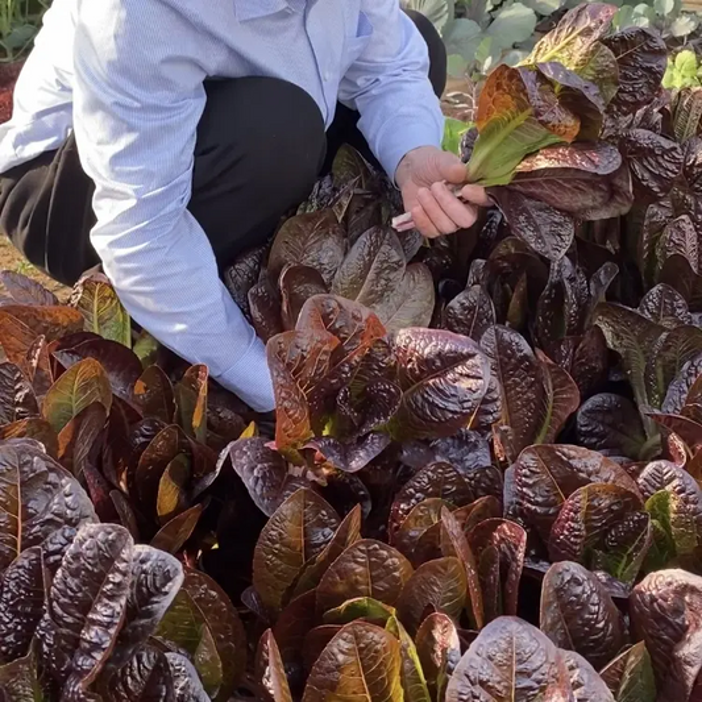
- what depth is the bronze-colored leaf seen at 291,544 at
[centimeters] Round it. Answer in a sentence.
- The distance between the camera and the bronze-colored leaf seen at 291,544 comes out to 160 centimeters.
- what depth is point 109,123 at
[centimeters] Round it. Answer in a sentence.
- The distance between the camera and point 109,123 comes out to 203 centimeters.
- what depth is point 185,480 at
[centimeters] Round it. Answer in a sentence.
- The distance between the camera and point 185,480 comes out to 180 centimeters.
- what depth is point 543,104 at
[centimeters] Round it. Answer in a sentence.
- The distance between the camera and point 543,104 comes out to 179 centimeters.
